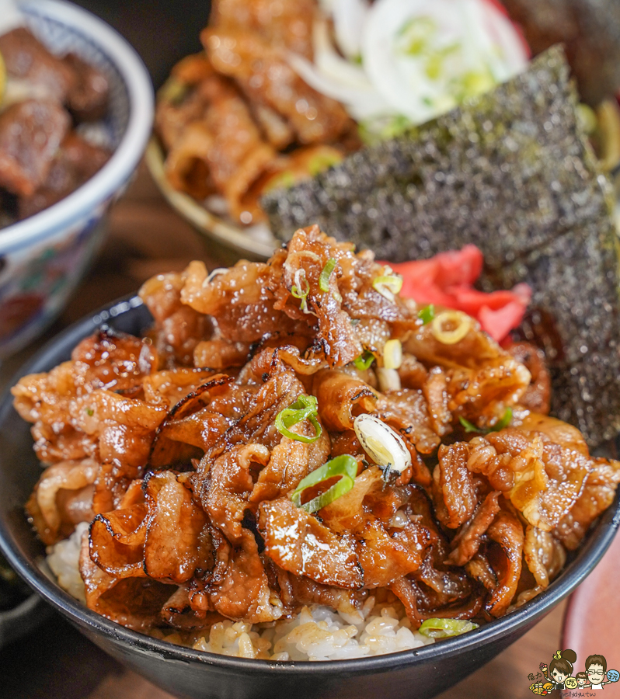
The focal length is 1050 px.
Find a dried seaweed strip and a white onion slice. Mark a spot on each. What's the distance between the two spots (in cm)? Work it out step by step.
Dried seaweed strip: at (463, 178), depth ≈ 33.6 cm
White onion slice: at (381, 443), depth ≈ 23.1 cm
Offset across the image ≈ 8.2 cm
Depth offset = 33.6 - 23.1 = 10.5 cm
Total distance = sqrt(offset across the image^2 + depth offset^2) = sqrt(8.2^2 + 10.5^2) = 13.3 cm
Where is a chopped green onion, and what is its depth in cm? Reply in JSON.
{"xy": [323, 474], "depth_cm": 22.6}
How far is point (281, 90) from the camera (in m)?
0.443
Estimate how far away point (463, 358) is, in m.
0.272
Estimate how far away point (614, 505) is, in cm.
25.0
